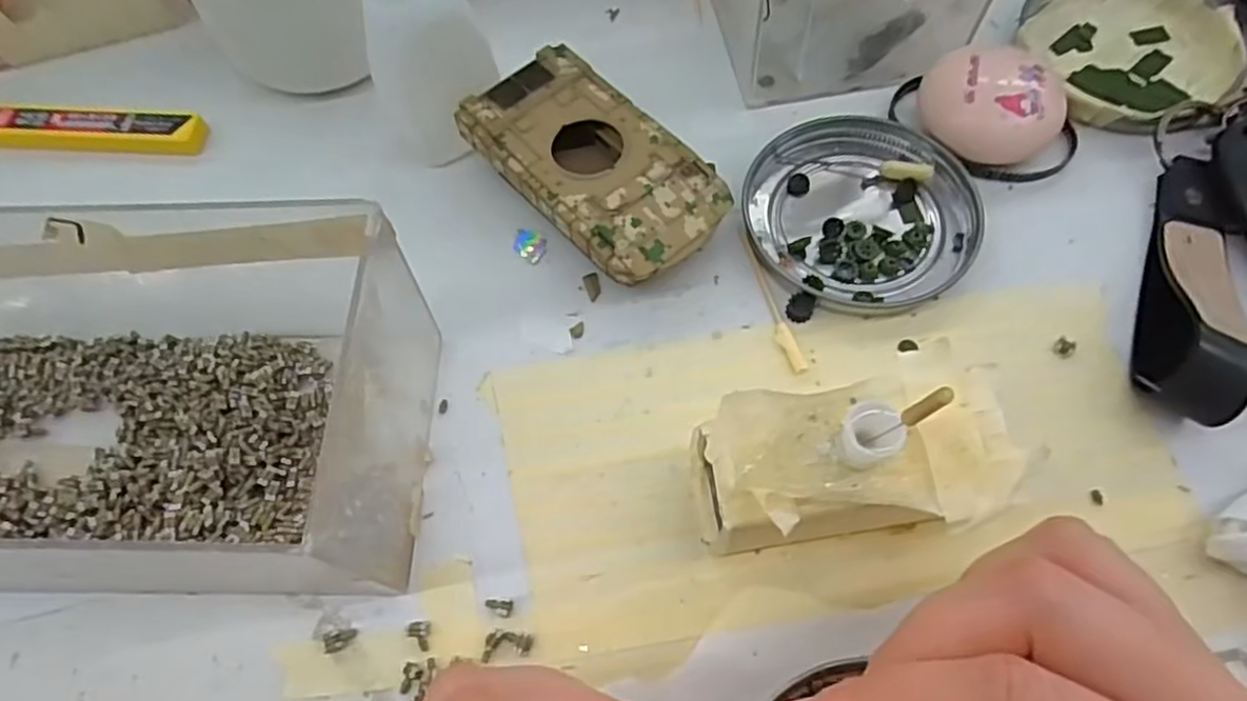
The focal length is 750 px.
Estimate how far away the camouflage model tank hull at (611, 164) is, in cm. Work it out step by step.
Edge pixels: (506, 77), (694, 253)
Actual span ~ 9.1 cm
Apparent span = sqrt((694 - 506)**2 + (253 - 77)**2) = 258 px
Depth = focal length * actual span / apparent span = 750 * 9.1 / 258 = 26.5 cm
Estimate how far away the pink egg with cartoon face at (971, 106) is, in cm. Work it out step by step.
Edge pixels: (887, 113), (1067, 113)
Actual span ~ 6.5 cm
Apparent span = 1067 - 887 = 180 px
Depth = focal length * actual span / apparent span = 750 * 6.5 / 180 = 27.1 cm
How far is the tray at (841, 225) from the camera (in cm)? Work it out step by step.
Edge pixels: (742, 215), (984, 215)
Actual span ~ 8.5 cm
Apparent span = 984 - 742 = 242 px
Depth = focal length * actual span / apparent span = 750 * 8.5 / 242 = 26.3 cm
